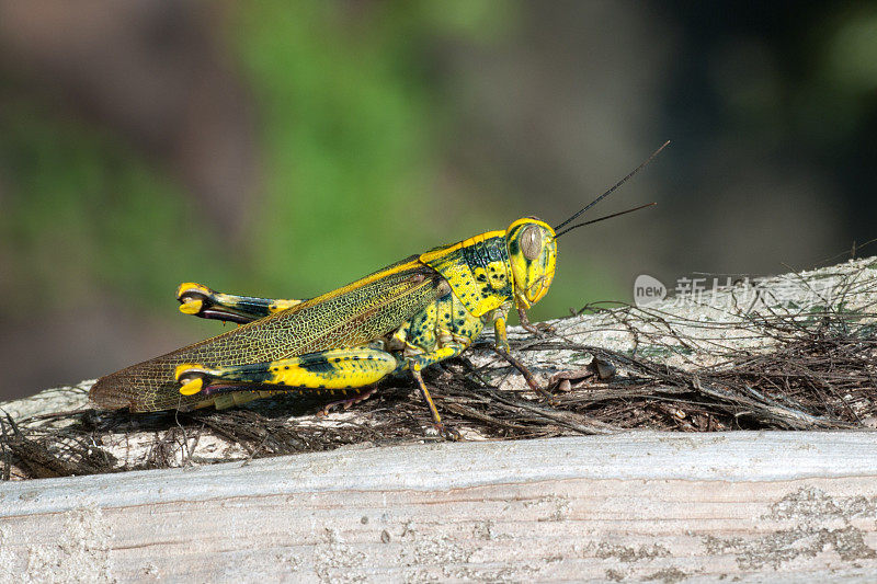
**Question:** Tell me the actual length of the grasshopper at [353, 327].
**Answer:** 7.1 cm

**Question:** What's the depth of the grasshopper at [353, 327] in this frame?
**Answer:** 10.8 cm

